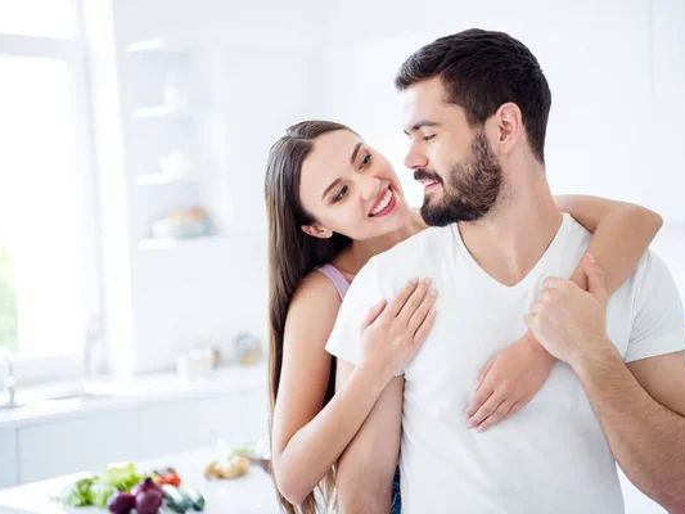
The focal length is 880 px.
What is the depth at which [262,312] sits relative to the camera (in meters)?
4.80

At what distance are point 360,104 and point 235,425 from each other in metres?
1.76

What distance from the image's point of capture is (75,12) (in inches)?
174

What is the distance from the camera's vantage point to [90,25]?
4391 millimetres

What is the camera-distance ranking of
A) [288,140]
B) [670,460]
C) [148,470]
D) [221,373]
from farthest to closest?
[221,373]
[148,470]
[288,140]
[670,460]

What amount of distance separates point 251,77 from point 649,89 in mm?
2080

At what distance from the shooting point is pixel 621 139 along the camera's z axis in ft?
11.5

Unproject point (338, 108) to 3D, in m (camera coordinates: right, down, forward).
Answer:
(-0.02, -0.81, 4.79)

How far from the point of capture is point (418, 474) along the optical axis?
1.52 meters

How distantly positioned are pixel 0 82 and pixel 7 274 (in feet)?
3.02

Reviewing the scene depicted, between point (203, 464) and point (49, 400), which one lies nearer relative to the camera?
point (203, 464)

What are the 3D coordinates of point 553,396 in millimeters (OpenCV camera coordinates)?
(352, 233, 1462)

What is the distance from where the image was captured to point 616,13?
349 cm

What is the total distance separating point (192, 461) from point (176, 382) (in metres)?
1.49

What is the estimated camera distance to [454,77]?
153cm

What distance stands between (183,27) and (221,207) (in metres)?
0.94

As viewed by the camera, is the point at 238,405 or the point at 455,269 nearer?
the point at 455,269

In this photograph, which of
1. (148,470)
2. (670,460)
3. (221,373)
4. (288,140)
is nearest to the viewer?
(670,460)

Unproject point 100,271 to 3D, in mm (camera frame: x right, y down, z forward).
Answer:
(-1237, 76, 4520)

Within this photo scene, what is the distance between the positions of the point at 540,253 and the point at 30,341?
135 inches

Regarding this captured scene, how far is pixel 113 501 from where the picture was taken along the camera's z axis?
2265mm

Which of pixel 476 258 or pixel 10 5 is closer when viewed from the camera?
pixel 476 258

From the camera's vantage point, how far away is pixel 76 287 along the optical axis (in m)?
4.48
